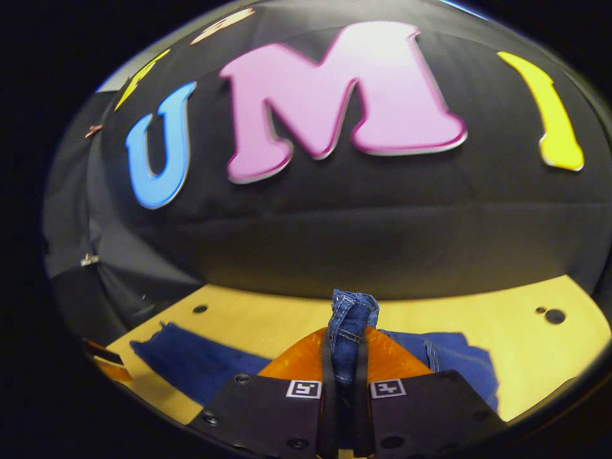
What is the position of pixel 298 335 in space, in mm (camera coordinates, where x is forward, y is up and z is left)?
(308, -206, 20)

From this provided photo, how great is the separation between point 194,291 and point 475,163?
73.3cm

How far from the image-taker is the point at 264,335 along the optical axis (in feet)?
1.056

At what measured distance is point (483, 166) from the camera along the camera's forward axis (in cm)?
17.0

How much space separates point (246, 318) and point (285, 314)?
90mm

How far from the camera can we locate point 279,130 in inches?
8.96

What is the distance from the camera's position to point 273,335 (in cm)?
31.9

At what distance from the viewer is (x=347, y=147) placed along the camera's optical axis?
217 millimetres

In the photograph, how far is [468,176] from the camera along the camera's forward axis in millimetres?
186

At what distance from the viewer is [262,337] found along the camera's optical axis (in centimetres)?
31.6

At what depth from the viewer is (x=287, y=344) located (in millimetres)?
289

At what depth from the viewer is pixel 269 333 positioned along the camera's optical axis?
32.6 centimetres

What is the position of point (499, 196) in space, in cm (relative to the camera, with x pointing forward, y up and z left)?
(17.8, 5.5, -25.6)

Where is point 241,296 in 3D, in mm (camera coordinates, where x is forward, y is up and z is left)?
(475, -189, 170)

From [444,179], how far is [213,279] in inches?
21.97

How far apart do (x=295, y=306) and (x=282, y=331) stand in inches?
3.11
